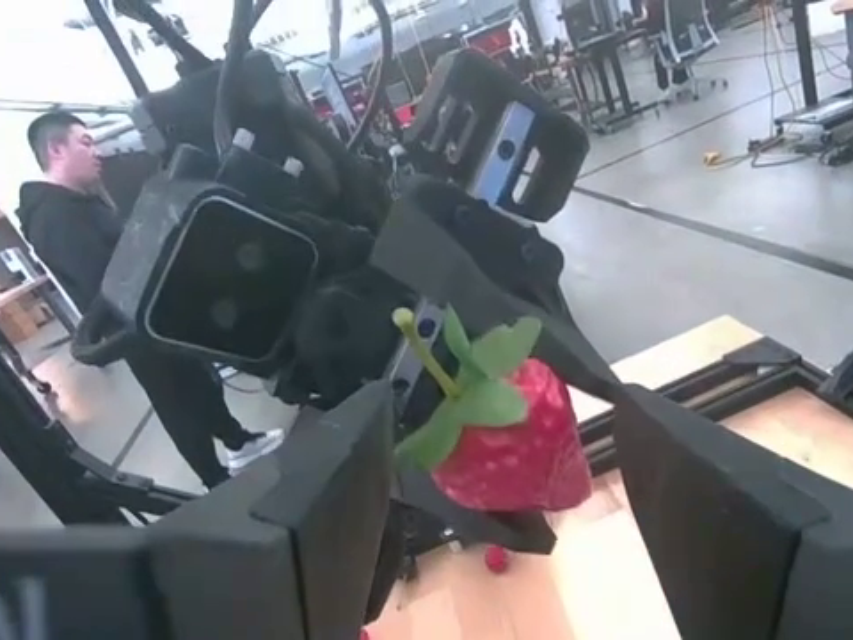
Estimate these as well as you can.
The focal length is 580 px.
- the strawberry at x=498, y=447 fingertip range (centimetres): 0.7
